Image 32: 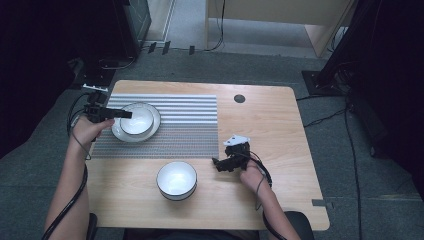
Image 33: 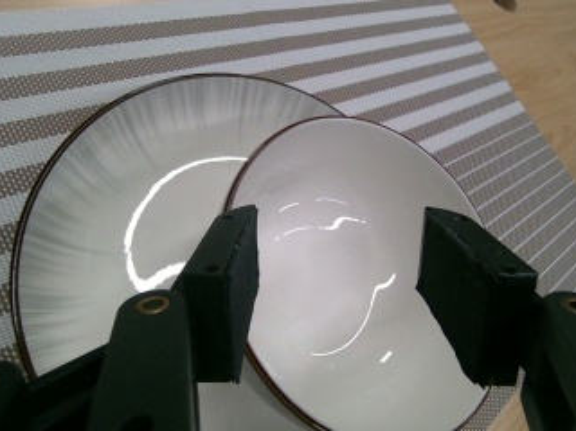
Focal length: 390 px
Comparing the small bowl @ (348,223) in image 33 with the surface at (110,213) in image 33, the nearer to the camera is the surface at (110,213) in image 33.
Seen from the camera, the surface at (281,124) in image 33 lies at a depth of 20.8 centimetres.
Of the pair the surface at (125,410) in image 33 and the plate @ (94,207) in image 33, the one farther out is the plate @ (94,207) in image 33.
